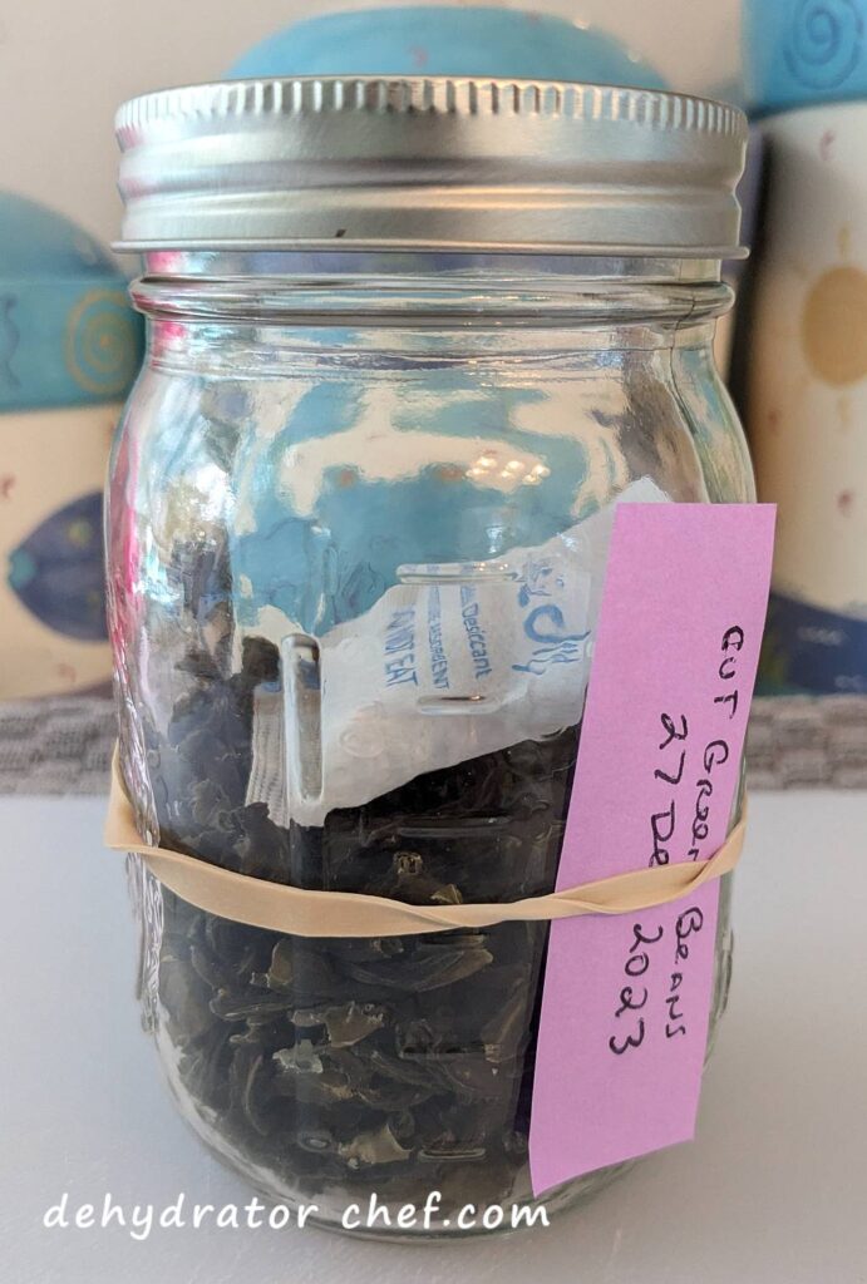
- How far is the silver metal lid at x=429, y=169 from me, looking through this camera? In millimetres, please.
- 190 mm.
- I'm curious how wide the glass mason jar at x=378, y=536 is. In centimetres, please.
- 8 cm
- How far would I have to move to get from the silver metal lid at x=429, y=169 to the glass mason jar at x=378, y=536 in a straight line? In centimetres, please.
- ~6 cm
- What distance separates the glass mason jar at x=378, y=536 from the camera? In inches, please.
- About 9 in.
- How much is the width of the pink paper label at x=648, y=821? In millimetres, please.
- Around 18 mm, I'd say.
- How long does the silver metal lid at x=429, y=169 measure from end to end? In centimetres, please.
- About 7 cm.
